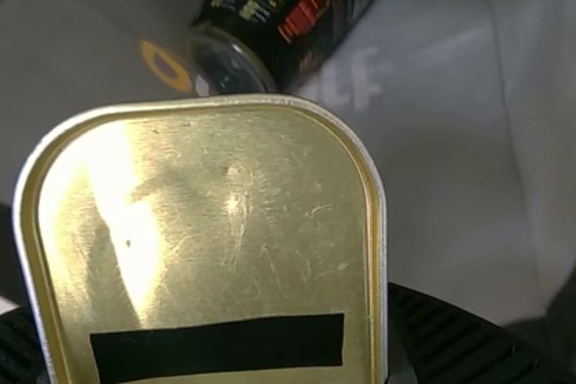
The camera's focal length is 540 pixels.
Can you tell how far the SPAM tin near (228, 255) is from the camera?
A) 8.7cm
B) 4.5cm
A) 8.7cm
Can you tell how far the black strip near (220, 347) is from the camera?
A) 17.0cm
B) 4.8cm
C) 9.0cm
C) 9.0cm
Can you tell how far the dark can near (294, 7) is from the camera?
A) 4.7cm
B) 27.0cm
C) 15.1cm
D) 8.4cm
B) 27.0cm
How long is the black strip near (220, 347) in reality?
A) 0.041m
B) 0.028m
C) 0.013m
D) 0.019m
A) 0.041m
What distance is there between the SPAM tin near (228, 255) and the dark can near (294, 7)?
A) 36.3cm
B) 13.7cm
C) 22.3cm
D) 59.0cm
C) 22.3cm
